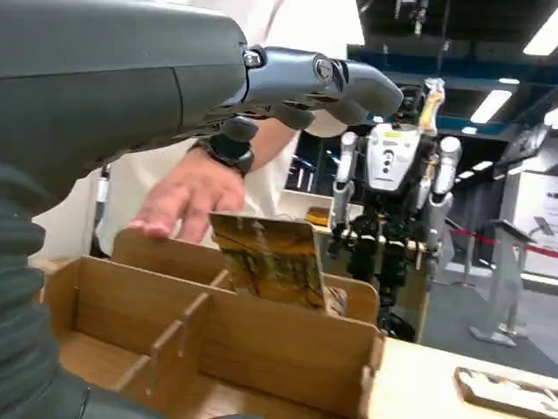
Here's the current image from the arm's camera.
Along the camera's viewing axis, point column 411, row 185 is 1.9 metres out.
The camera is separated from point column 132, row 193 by 0.7 metres.
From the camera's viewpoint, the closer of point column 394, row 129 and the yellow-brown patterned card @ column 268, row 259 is the yellow-brown patterned card @ column 268, row 259.
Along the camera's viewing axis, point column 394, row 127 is 2.0 metres out.
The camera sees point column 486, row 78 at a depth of 3.7 metres.
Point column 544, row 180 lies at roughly 5.0 metres from the camera.
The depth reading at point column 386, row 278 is 2.0 metres.
